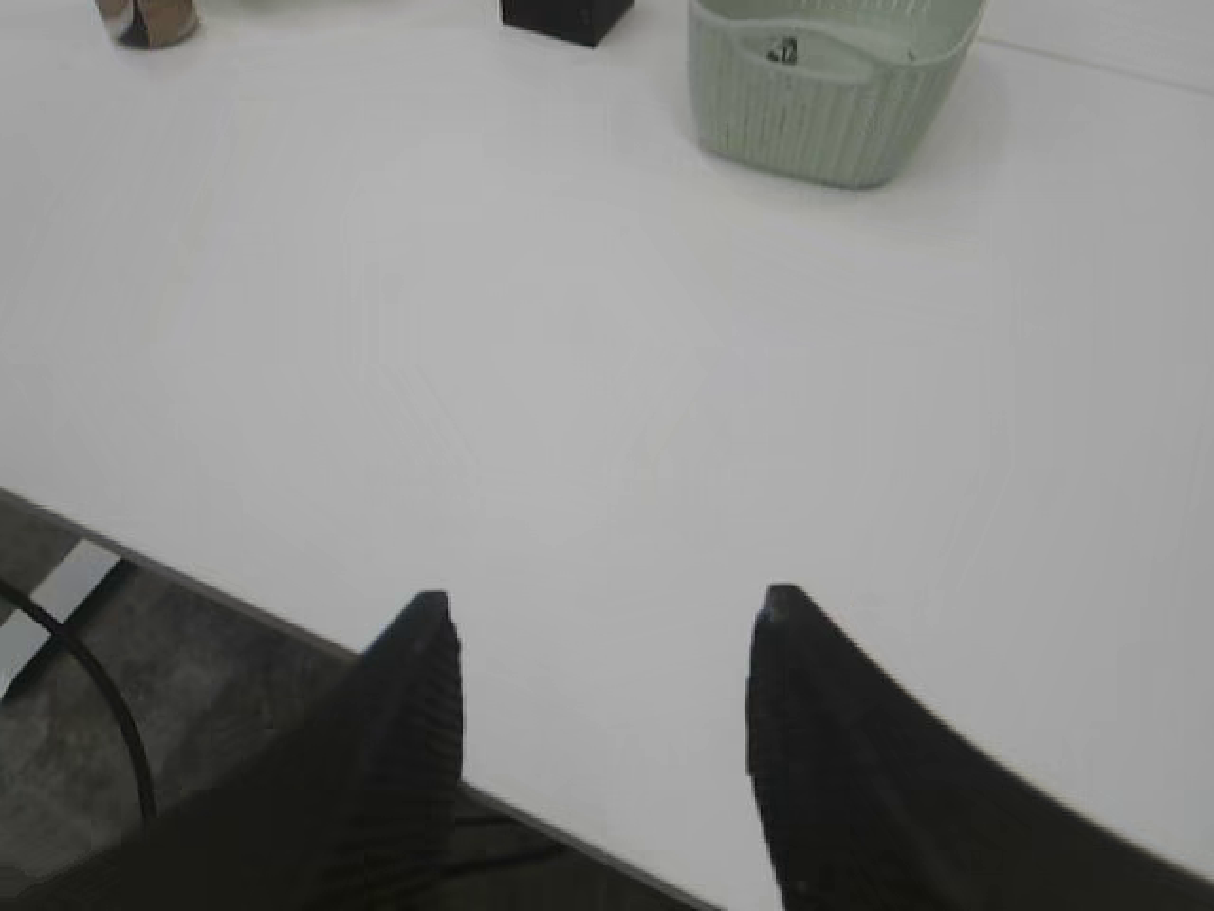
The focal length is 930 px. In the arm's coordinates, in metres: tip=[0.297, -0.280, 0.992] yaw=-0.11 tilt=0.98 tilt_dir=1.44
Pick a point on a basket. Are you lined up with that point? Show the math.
Basket: at (835, 95)
Going straight down, the gripper lands at: (571, 855)
Offset right in the picture: about 0.134 m
Offset up in the picture: about 0.353 m
Picture right, in the arm's axes = (cos(yaw), sin(yaw)) = (cos(-0.11), sin(-0.11)) = (0.994, -0.110)
Picture up, in the arm's axes = (-sin(yaw), cos(yaw)) = (0.110, 0.994)
Move = offset right * picture right + offset up * picture up = 0.134 * (0.994, -0.110) + 0.353 * (0.110, 0.994) = (0.172, 0.336) m
Goal = tip + move = (0.297, -0.280) + (0.172, 0.336) = (0.469, 0.056) m
Distance to move = sqrt(0.172^2 + 0.336^2) = 0.377 m
Lined up (within 0.02 m)? 0.377 >= 0.02, so no
